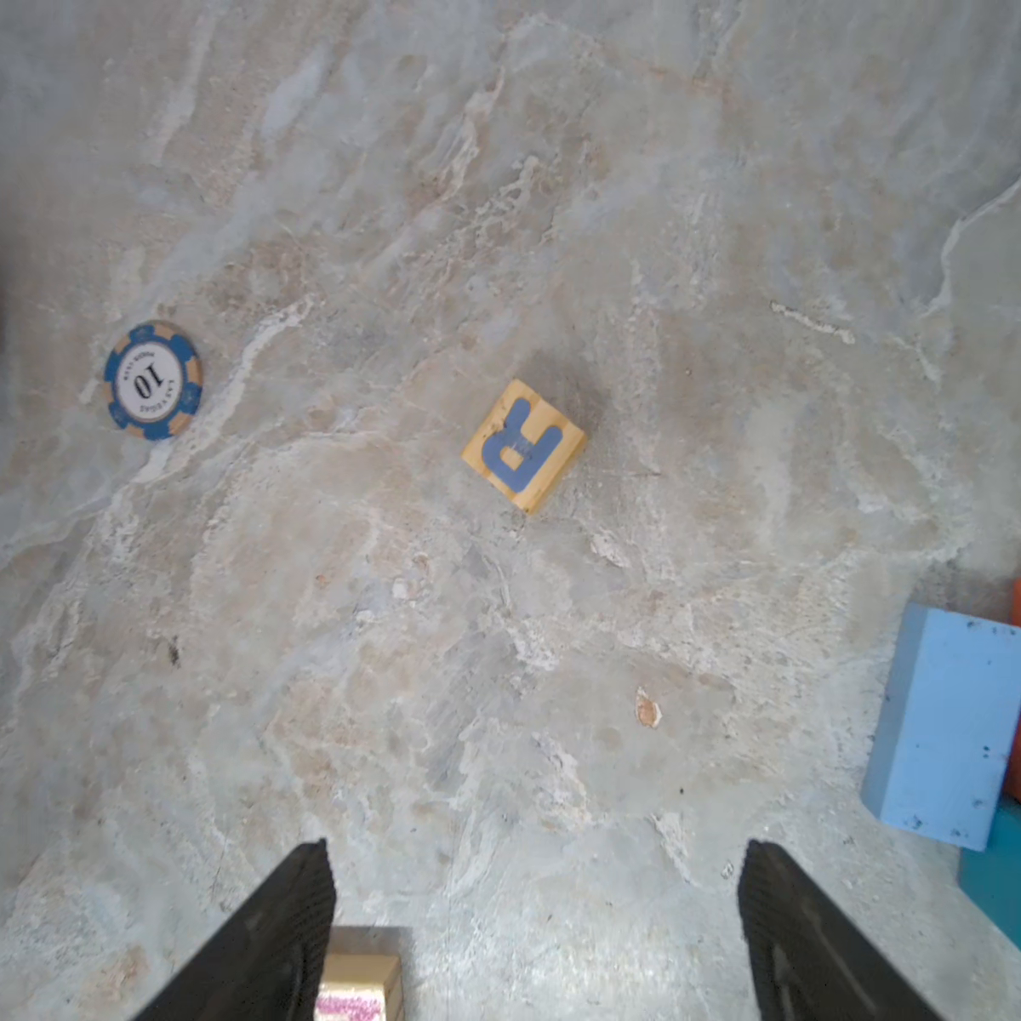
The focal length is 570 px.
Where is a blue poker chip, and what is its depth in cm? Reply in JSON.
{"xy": [156, 373], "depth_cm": 21.5}
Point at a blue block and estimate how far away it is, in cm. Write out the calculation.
Position in the image: (961, 668)
Opposite edges: (921, 834), (973, 618)
Apparent size = sqrt((973 - 921)^2 + (834 - 618)^2) = 222 px
Real size ≈ 6.1 cm
Distance from the camera = focal length * real size / apparent size = 570 * 6.1 / 222 = 15.7 cm
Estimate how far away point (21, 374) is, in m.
0.229
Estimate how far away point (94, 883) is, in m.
0.226
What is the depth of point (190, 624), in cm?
21.8
